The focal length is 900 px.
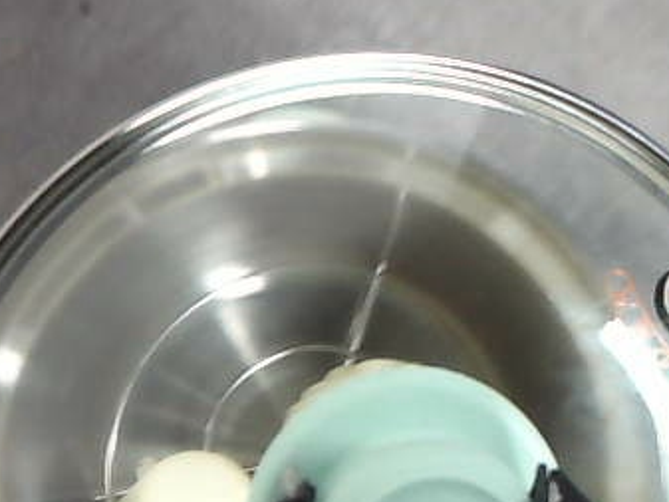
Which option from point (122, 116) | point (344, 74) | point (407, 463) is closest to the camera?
point (407, 463)

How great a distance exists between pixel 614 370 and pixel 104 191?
0.326 ft

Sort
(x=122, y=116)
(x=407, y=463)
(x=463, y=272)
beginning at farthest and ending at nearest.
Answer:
(x=122, y=116) > (x=463, y=272) > (x=407, y=463)

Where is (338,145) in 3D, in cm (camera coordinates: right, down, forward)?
(0.1, -1.9, 16.7)

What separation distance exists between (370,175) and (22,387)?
2.85 inches

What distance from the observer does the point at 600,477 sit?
17.1cm

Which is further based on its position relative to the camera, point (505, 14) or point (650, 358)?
point (505, 14)

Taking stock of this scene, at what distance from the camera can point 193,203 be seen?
0.169 metres

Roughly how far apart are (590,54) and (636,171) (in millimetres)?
225

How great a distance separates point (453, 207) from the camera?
6.92 inches

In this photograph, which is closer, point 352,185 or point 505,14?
point 352,185

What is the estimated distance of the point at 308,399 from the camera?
0.135 metres

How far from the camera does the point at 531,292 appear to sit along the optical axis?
0.179 meters

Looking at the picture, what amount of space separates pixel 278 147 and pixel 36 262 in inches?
1.78

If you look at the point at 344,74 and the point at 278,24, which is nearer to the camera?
the point at 344,74

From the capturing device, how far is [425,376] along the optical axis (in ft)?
0.400

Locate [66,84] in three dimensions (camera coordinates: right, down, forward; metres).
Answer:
(-0.100, -0.062, 0.356)

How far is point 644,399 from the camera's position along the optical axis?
0.547ft

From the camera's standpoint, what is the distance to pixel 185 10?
1.198ft

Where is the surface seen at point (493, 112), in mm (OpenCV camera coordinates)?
(29, -25, 164)

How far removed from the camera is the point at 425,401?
0.119 m

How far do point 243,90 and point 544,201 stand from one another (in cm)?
6.0

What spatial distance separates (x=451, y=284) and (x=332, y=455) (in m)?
0.076
